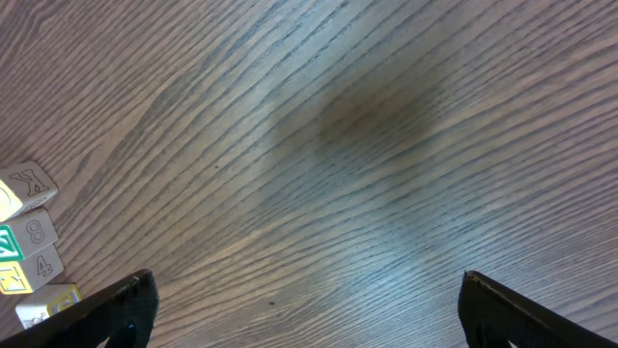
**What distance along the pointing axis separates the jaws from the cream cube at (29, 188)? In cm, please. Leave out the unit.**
13.3

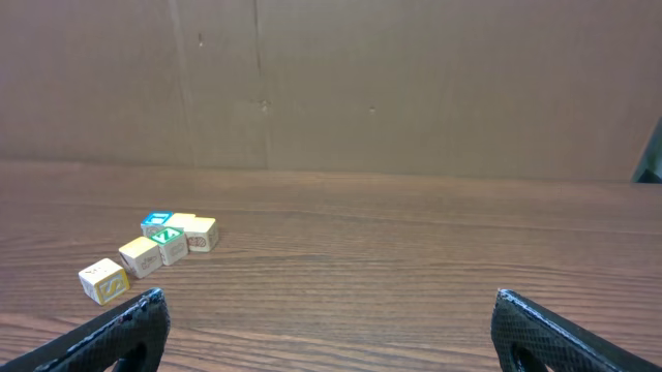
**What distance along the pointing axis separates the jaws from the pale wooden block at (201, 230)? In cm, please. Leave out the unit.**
27.1

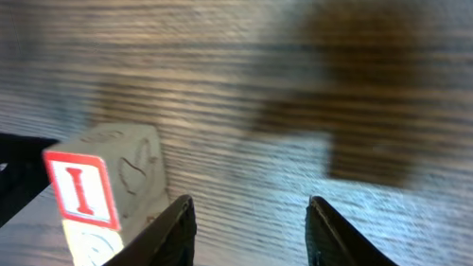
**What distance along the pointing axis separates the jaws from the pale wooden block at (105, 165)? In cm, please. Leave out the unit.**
1.5

